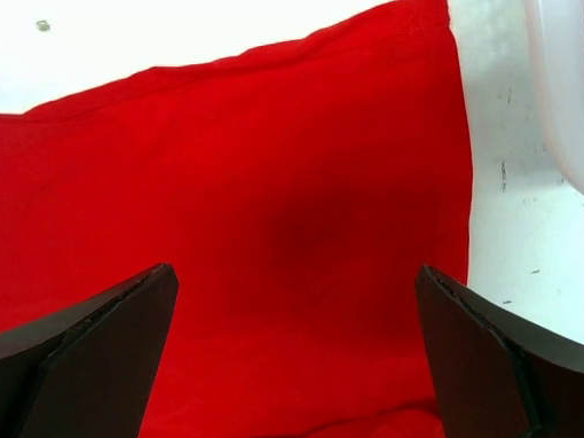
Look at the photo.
### Can you tell how far pixel (226,374) is from the camera? Use millimeters. No need to be exact. Write numbers in words.
two hundred fifty-seven millimetres

### Can you tell how far pixel (254,353) is from the camera? Use millimeters. No need to be exact. Write numbers in words.
two hundred fifty-two millimetres

### Can you tell how far pixel (156,278) is from the camera? Use millimeters. No need to be exact. Write numbers in words.
one hundred thirty-three millimetres

### Can you tell how far pixel (300,416) is from the camera? Use millimeters. No need to be exact. Write numbers in words.
two hundred sixty-three millimetres

### Can you tell how far pixel (471,384) is from the camera? Use millimeters. No need to be exact. Write numbers in words.
ninety-seven millimetres

### Can you tell how far pixel (363,229) is from the camera? Use millimeters. No need to be exact. Write numbers in words.
two hundred twenty-eight millimetres

